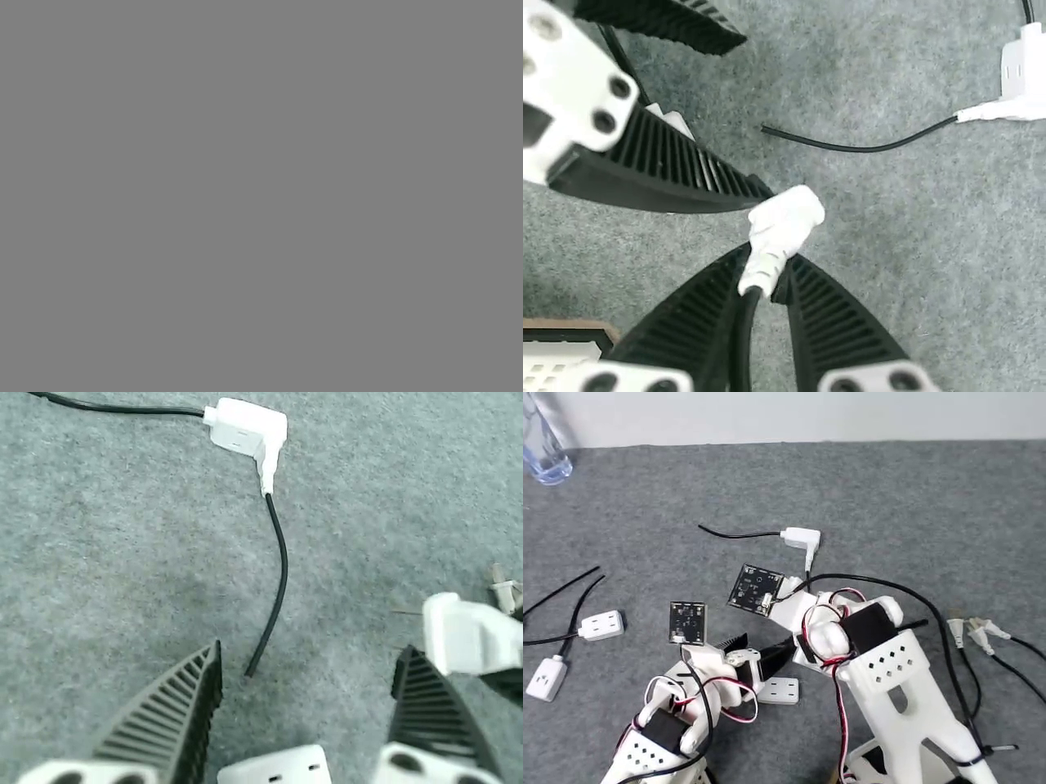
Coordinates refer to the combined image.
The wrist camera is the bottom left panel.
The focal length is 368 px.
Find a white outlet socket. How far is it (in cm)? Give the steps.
Pixel: (273, 770)
Opposite edges: (234, 763), (326, 763)
Apparent size = 326 - 234 = 92 px
True size ≈ 4.2 cm
Distance = focal length * true size / apparent size = 368 * 4.2 / 92 = 16.8 cm
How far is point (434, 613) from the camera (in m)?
0.120
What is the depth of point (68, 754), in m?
0.150
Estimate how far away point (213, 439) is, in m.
0.260
